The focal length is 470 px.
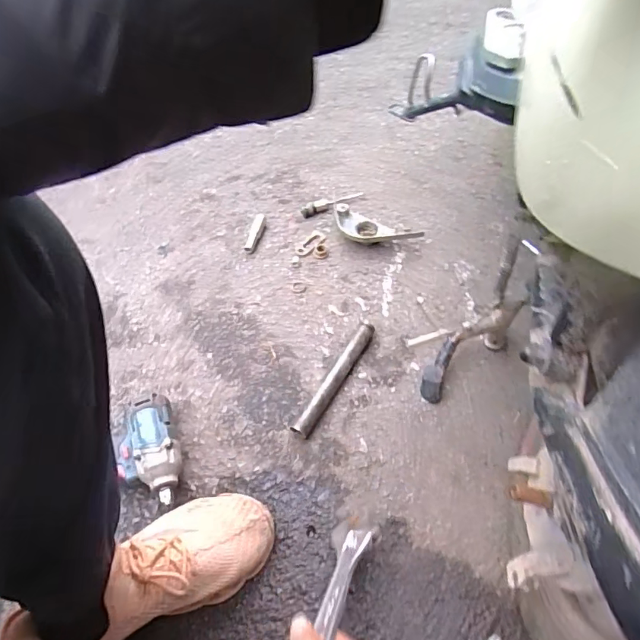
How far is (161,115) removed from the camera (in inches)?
7.41

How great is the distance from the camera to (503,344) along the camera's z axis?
2.283 ft

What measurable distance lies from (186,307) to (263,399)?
219 mm

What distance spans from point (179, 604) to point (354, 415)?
0.304 metres

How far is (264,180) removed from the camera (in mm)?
938

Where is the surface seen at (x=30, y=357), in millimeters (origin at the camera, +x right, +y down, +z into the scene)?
(-167, 21, 273)

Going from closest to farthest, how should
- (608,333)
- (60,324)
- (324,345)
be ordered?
(60,324) < (608,333) < (324,345)

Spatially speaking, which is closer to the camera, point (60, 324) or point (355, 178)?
point (60, 324)

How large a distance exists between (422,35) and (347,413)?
1045 mm

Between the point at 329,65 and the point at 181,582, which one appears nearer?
the point at 181,582

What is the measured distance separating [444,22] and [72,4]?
4.487 feet

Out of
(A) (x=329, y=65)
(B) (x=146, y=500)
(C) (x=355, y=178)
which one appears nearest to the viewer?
(B) (x=146, y=500)

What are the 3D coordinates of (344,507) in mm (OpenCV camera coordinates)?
(31, 235, 597)

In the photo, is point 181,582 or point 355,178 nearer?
point 181,582

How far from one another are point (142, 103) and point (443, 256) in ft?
2.288

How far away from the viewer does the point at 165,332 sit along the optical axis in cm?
76.2

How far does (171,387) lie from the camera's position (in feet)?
2.314

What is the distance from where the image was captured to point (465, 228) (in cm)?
84.4

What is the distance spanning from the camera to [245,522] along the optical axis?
550 mm

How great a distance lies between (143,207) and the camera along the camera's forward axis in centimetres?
92.3

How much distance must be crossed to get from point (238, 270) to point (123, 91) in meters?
0.656

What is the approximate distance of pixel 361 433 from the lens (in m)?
0.648

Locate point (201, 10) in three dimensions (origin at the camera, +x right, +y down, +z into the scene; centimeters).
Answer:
(-3.9, -10.1, 15.5)
